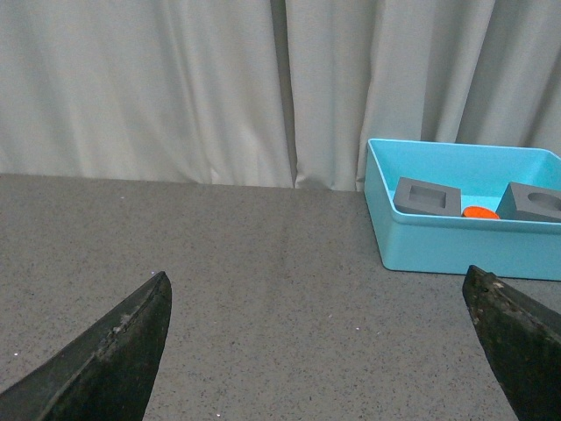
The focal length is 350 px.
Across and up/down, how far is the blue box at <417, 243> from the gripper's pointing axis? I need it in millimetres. Right 170 millimetres, down 191 millimetres
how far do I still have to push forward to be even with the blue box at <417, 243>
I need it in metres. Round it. 0.30 metres
